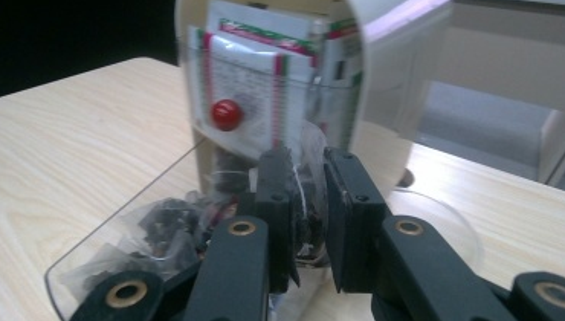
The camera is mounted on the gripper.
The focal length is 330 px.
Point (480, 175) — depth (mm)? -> 381
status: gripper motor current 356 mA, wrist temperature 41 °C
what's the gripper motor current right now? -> 356 mA
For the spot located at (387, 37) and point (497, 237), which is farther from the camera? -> point (497, 237)
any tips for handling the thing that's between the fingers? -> hold it gently, since the clear plastic looks thin and could crumple or tear.
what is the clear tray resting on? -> a light wood table
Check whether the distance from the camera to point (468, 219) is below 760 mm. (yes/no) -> yes
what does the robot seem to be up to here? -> picking up a small plastic packet
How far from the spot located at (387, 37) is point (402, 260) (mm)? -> 117
